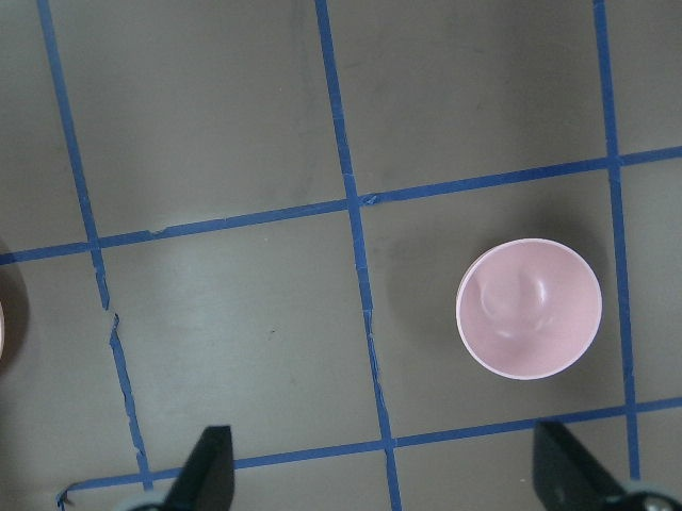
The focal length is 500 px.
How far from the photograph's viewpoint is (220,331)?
0.47 meters

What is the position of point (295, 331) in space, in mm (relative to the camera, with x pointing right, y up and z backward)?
(-44, -70, -464)

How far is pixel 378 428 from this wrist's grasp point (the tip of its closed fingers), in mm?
336

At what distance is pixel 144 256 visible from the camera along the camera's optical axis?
456mm

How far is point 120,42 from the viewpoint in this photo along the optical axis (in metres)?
0.43

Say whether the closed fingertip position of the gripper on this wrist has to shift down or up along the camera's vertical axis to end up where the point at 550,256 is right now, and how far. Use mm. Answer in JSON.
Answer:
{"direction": "up", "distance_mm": 59}

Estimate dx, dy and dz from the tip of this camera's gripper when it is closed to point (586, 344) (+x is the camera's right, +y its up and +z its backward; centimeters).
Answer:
(18.8, -1.4, -24.5)

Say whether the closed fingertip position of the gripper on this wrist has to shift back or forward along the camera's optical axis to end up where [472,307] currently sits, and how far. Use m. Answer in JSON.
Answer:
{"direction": "forward", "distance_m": 0.289}

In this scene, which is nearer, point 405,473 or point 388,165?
point 388,165

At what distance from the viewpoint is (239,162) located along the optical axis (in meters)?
0.44

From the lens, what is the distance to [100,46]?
16.93 inches

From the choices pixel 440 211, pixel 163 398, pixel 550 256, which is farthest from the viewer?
pixel 163 398

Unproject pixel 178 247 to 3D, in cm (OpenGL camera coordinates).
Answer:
(-15.0, 0.9, -45.5)

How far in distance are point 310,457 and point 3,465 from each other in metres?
0.31

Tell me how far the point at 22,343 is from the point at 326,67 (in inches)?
15.12

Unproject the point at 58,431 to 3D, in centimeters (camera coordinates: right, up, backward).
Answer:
(-27.9, -17.2, -48.4)

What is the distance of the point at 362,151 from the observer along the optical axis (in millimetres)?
439

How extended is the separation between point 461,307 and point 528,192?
0.12m

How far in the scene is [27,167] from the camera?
0.45 meters

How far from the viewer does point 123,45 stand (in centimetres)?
42.9

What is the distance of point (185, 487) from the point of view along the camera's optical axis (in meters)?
0.11

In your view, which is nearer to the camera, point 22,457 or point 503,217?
point 503,217

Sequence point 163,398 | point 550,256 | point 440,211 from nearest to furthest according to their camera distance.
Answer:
point 550,256
point 440,211
point 163,398

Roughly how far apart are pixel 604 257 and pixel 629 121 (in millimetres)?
121

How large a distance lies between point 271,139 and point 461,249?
0.650 feet

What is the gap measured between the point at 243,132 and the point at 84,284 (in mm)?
206

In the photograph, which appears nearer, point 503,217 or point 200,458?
point 200,458
